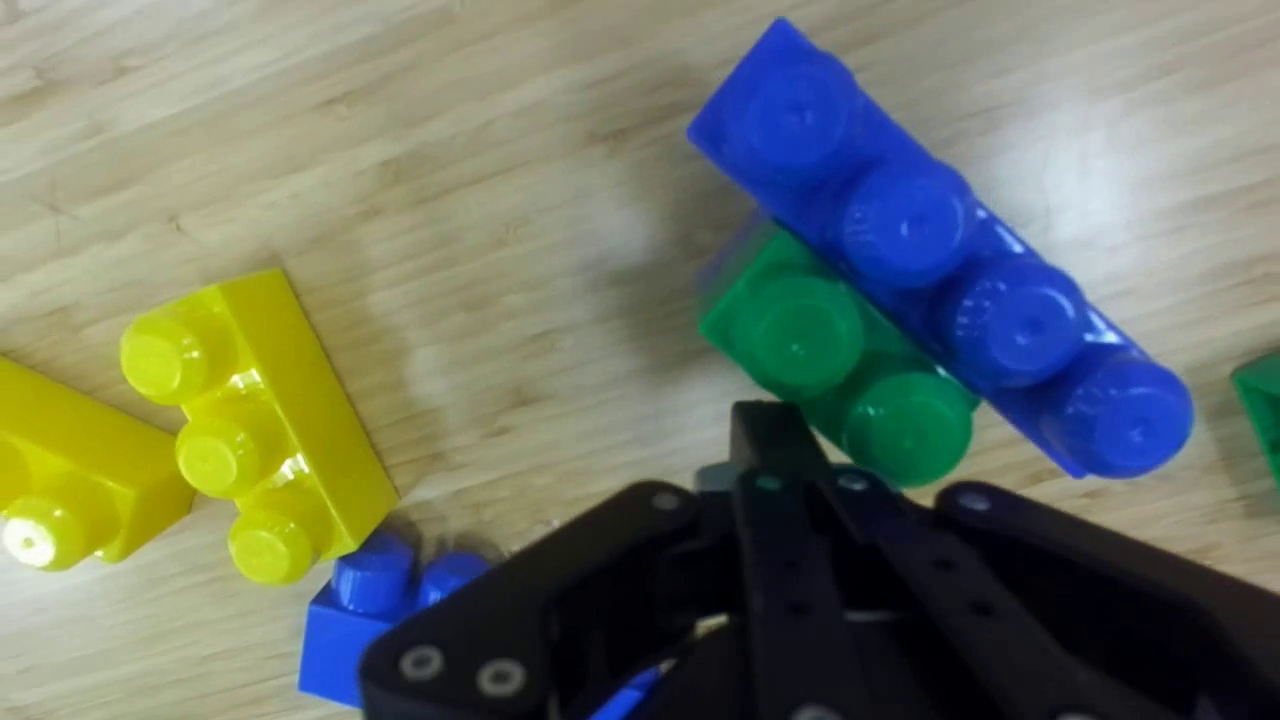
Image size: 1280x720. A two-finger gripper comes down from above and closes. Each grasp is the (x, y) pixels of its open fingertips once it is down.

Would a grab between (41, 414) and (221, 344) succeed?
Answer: No

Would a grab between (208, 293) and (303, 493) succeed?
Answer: No

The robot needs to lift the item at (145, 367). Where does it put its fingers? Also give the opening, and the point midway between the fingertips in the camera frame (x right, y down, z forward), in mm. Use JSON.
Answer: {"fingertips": [[174, 436], [361, 388]], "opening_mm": 69, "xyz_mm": [-124, 16, 242]}

